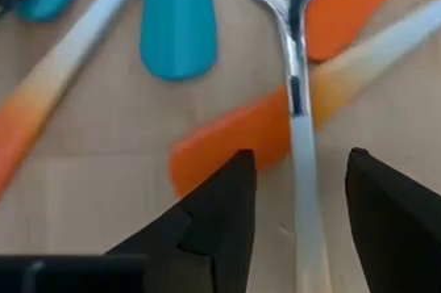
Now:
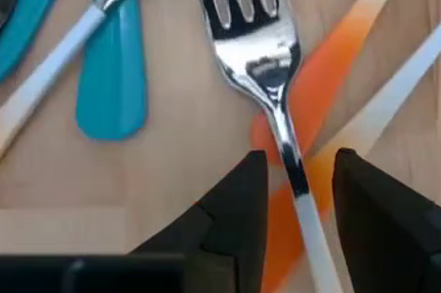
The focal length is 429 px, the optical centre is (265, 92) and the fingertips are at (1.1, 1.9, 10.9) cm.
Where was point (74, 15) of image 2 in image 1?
out of view
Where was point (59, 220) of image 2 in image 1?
[123, 170]
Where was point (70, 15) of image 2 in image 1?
out of view
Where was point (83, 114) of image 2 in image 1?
[148, 51]
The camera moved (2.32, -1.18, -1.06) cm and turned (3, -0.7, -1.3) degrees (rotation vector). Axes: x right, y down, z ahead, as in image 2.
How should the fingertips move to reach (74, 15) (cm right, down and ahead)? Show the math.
In image 1: out of view, so can't triangulate
Depth ~ 12.5 cm
Right of the camera = (x - centre x) * depth / focal length = (74 - 265) * 12.5 / 429 = -5.6 cm
Down from the camera = (y - centre y) * depth / focal length = (15 - 92) * 12.5 / 429 = -2.2 cm
Offset = (right, down, depth) - fingertips = (-5.6, -2.2, 12.5) - (1.1, 1.9, 10.9) = (-6.7, -4.1, 1.6) cm
Between the fingers? no
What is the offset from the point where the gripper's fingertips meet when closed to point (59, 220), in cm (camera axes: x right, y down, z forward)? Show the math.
In image 1: (123, 170)
Lens distortion: small
Without the rotation = (123, 170) rotated by (-3, 0.7, 1.3) degrees = (125, 190)
Parallax in x = 125 - 59 = 66 px
Pixels from centre = 125 - 265 = -140 px
Depth = (focal length * move right - pixels from centre * move ahead) / parallax = (429 * 2.32 - (-140) * (-1.06)) / 66 = (995.28 - 148.4) / 66 = 846.88 / 66 = 12.8 cm
Right of the camera = (x - centre x) * depth / focal length = (59 - 265) * 12.8 / 429 = -6.1 cm
Down from the camera = (y - centre y) * depth / focal length = (220 - 92) * 12.8 / 429 = 3.8 cm
Offset = (right, down, depth) - fingertips = (-6.1, 3.8, 12.8) - (1.1, 1.9, 10.9) = (-7.2, 1.9, 1.9) cm
Between the fingers? no
